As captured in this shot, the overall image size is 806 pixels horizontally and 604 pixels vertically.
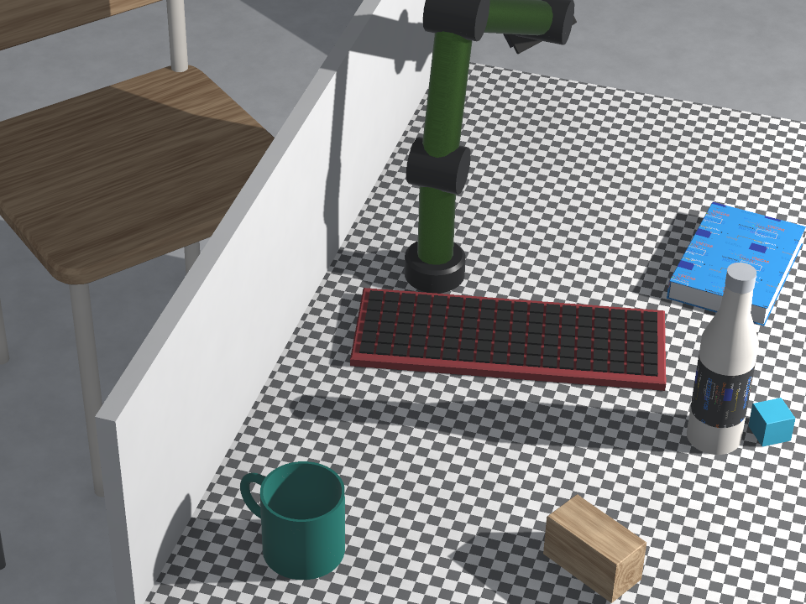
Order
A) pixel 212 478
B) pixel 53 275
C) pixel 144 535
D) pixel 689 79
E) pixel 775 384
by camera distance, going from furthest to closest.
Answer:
pixel 689 79, pixel 53 275, pixel 775 384, pixel 212 478, pixel 144 535

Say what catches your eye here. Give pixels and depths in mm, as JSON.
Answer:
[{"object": "book", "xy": [730, 245], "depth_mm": 2272}, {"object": "mug", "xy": [300, 500], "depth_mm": 1918}]

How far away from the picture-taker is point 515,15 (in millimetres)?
2160

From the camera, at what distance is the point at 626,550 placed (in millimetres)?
1838

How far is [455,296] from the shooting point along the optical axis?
2207 mm

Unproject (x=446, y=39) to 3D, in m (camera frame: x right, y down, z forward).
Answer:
(0.048, -0.292, 2.068)

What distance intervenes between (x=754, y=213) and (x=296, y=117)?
0.625 m

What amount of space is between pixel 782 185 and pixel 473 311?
0.500 meters

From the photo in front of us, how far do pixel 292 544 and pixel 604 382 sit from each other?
1.479ft

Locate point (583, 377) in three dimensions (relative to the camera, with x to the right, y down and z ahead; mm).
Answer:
(203, 86, 2103)

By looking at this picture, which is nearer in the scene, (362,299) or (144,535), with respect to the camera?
(144,535)

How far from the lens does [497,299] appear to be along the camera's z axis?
7.229ft

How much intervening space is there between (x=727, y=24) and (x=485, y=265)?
201.9cm

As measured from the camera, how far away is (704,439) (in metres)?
2.018

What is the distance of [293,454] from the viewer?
2.015 meters

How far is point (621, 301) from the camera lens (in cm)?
222.7

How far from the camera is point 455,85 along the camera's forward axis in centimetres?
209.0

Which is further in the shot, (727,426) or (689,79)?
(689,79)
